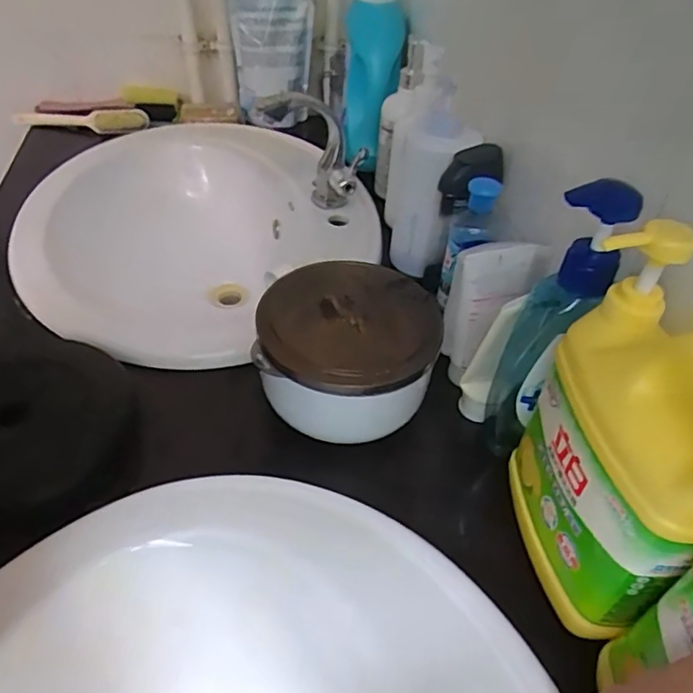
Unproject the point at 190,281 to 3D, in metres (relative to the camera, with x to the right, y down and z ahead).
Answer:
(-0.243, -0.101, 0.899)

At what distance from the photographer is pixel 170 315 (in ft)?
2.782

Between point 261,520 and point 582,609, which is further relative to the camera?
point 261,520

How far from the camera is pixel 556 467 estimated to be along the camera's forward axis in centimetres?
37.1

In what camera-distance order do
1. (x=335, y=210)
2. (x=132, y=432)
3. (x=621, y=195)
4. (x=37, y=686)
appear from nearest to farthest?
(x=621, y=195), (x=37, y=686), (x=132, y=432), (x=335, y=210)

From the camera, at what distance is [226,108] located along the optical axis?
980 millimetres

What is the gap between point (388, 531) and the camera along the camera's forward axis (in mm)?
428

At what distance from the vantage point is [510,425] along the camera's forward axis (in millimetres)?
500

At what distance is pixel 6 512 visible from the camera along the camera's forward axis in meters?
0.440

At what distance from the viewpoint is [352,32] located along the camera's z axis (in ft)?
2.525

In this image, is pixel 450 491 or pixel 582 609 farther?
pixel 450 491

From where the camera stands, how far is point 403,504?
0.504 m

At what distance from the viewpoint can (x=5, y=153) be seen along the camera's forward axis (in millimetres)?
1015

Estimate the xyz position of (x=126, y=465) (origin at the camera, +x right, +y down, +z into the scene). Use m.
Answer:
(-0.186, 0.100, 0.486)

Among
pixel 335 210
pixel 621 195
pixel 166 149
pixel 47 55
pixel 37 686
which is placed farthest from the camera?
pixel 47 55

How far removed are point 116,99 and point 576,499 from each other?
3.180ft

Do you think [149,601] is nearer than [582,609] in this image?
No

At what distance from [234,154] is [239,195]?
0.076 metres

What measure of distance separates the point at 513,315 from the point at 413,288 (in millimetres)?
104

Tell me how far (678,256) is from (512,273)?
0.625 ft

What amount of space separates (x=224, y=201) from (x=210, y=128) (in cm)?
15.9

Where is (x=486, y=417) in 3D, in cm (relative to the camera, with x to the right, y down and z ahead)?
(12.5, 6.4, 51.6)

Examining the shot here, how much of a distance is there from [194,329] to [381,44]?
460mm
